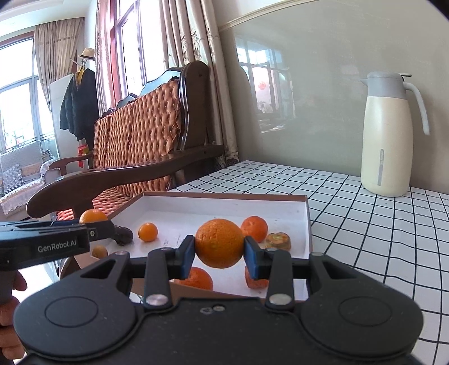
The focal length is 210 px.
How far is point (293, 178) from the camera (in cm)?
53.1
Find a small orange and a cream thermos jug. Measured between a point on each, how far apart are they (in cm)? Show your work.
Small orange: pixel (148, 230), depth ≈ 32.5 cm
Cream thermos jug: pixel (387, 155), depth ≈ 32.4 cm
Difference across the image ≈ 48.1 cm
Depth difference = 32.5 - 32.4 = 0.1 cm
Total distance = sqrt(difference across the image^2 + depth difference^2) = sqrt(48.1^2 + 0.1^2) = 48.1 cm
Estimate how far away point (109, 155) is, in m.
1.308
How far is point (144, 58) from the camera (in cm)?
128.6
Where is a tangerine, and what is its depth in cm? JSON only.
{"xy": [91, 216], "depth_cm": 19.1}
